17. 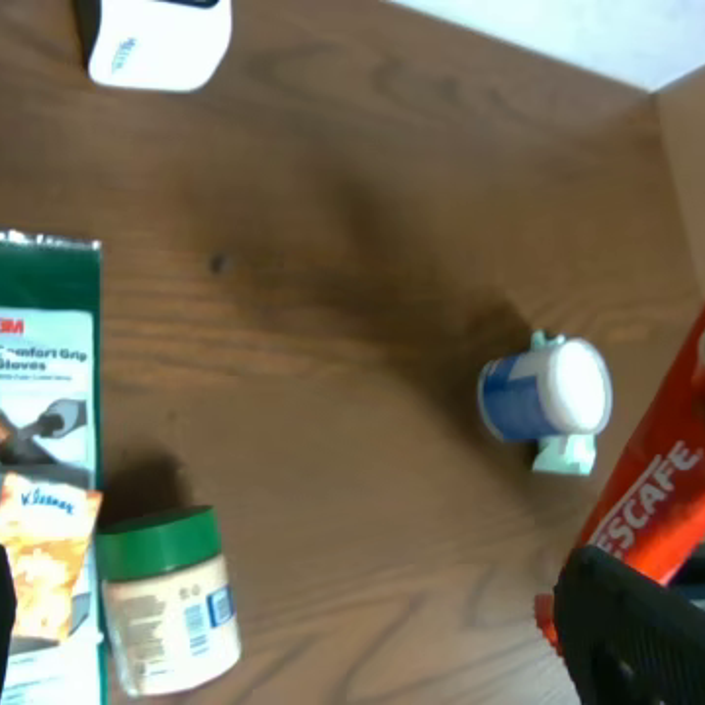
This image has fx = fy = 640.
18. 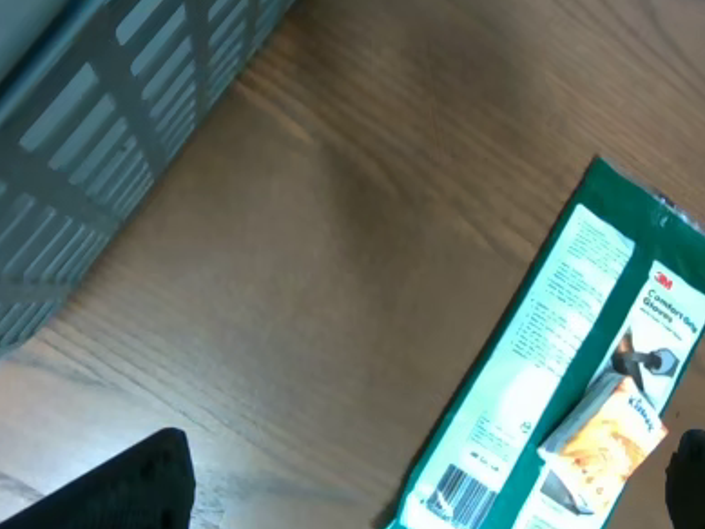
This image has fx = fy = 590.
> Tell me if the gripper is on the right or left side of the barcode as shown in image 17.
right
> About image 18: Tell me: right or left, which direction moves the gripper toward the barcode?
right
